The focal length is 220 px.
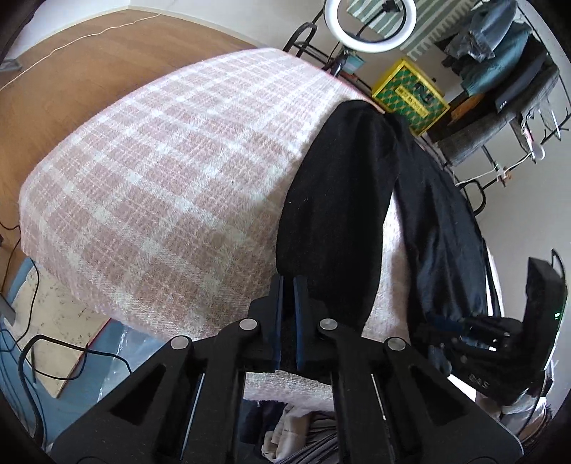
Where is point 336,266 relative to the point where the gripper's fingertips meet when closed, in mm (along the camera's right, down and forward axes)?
(40, -5, 33)

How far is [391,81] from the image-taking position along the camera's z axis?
69.0cm

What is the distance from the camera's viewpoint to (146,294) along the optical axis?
0.10m

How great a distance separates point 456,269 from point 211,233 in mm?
337

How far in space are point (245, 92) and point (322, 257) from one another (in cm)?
21.2

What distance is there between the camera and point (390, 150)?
300 mm

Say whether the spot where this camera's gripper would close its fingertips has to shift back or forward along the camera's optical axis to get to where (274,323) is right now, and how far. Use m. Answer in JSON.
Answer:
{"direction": "back", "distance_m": 0.047}

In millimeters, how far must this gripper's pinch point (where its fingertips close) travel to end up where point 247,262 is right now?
29

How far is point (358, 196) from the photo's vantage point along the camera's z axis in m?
0.21

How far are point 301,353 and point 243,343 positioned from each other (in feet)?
0.07

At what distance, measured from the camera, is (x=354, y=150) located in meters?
0.26

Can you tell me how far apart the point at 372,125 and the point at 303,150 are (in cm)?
16.6

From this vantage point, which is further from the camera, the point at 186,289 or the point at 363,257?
the point at 363,257

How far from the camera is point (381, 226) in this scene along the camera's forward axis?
0.19m

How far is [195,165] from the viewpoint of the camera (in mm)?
154

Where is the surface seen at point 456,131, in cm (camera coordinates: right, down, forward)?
(81.3, -44.8, 72.5)

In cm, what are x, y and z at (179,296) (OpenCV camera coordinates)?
(-6.0, 4.0, 11.2)

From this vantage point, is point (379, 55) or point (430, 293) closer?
point (430, 293)

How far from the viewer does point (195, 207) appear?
14.0 cm

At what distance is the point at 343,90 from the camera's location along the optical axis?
390 millimetres

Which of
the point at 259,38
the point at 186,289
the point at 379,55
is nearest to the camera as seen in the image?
the point at 186,289

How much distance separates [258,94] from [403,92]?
0.83 meters

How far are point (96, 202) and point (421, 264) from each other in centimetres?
30.7

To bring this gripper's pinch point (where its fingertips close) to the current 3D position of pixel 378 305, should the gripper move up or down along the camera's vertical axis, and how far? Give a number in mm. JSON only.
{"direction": "down", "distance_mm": 34}

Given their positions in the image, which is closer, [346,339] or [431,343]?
[346,339]

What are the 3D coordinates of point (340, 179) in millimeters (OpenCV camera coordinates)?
(57, -49, 217)

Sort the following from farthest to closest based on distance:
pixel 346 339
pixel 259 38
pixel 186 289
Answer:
pixel 259 38 > pixel 186 289 > pixel 346 339
